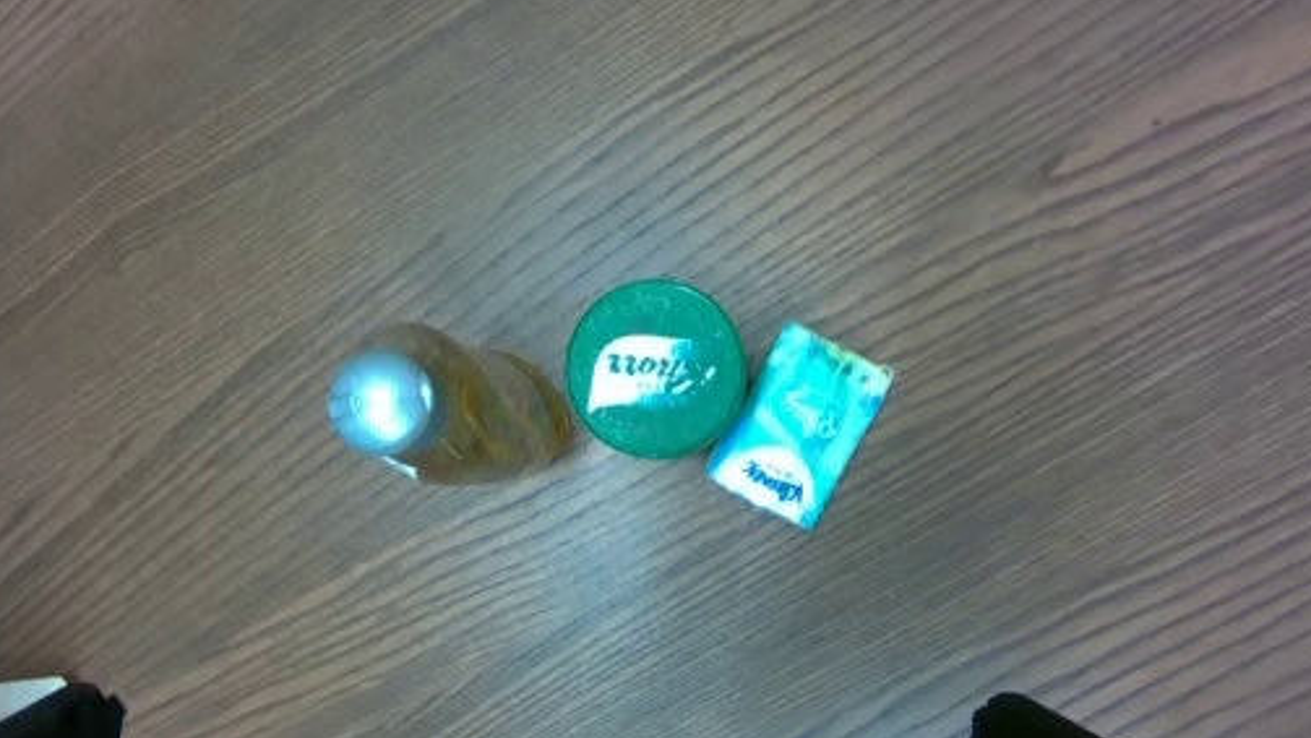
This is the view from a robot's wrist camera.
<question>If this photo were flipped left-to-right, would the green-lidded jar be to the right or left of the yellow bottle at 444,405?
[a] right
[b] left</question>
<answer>[b]</answer>
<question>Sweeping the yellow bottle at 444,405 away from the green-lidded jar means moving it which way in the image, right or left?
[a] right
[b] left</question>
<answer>[b]</answer>
